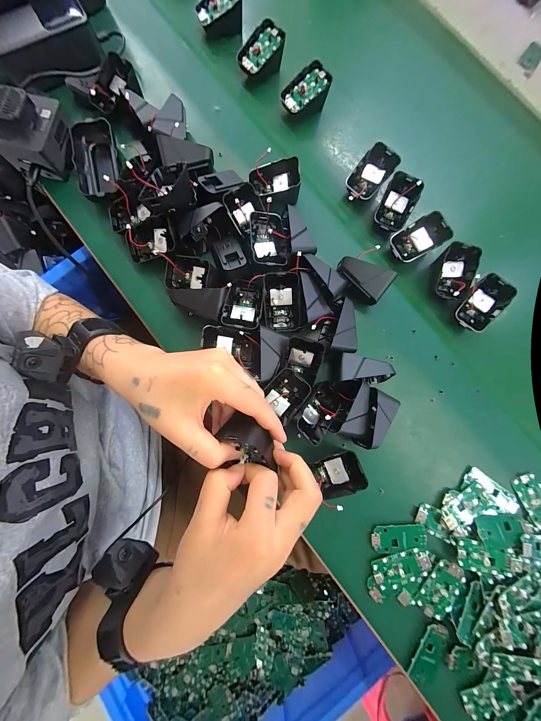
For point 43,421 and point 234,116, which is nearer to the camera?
point 43,421

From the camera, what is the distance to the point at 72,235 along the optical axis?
16.49 inches

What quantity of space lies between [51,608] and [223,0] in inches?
29.91

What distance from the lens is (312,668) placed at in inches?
21.74

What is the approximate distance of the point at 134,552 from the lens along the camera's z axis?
8.58 inches

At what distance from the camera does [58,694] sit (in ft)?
0.649

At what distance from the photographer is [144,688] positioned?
508mm

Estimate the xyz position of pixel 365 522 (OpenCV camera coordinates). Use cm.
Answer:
(11.4, 19.4, 30.1)

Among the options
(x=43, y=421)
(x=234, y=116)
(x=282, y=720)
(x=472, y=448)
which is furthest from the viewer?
(x=282, y=720)

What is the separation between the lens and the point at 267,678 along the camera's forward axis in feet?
1.778

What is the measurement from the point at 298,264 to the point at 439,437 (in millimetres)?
280

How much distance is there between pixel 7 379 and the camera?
0.610ft

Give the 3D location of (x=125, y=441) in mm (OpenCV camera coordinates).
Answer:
(-204, 113, 353)

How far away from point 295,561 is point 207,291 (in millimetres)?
441

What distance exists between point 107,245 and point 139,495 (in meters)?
0.355

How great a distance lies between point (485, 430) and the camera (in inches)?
12.59

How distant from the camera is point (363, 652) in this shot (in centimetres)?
54.2

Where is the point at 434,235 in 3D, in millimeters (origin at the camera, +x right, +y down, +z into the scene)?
(220, -168, 337)

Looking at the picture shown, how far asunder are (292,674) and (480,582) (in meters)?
0.546

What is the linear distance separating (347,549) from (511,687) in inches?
8.56

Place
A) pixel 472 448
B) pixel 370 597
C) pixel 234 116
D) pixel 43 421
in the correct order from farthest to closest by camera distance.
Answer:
1. pixel 234 116
2. pixel 472 448
3. pixel 370 597
4. pixel 43 421

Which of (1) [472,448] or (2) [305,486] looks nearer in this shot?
(2) [305,486]

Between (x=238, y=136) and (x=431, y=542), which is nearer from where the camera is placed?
(x=431, y=542)
